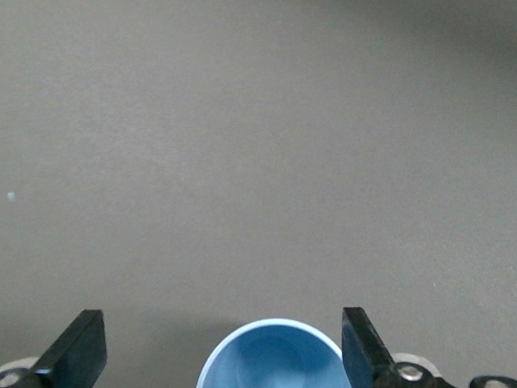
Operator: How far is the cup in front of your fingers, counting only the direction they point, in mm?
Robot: 109
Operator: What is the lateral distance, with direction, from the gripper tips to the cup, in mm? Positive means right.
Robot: 26
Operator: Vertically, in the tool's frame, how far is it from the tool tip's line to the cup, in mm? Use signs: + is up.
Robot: -82
